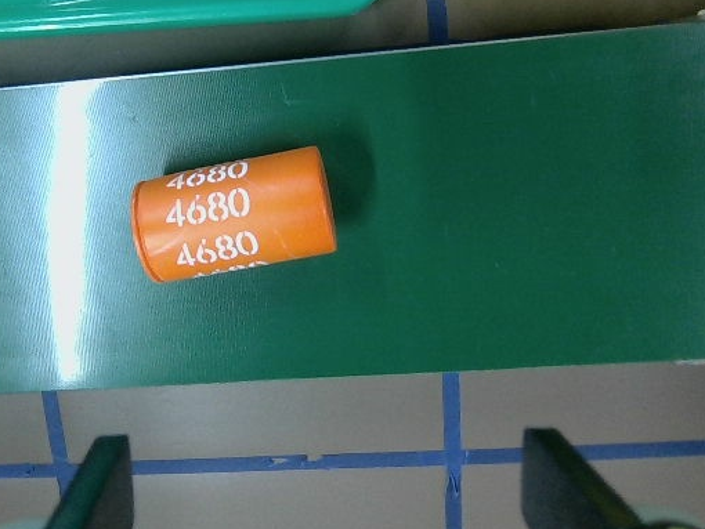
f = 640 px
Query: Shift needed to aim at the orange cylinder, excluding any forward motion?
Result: 23 mm left / 50 mm up
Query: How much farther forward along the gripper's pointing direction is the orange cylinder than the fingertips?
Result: 100 mm
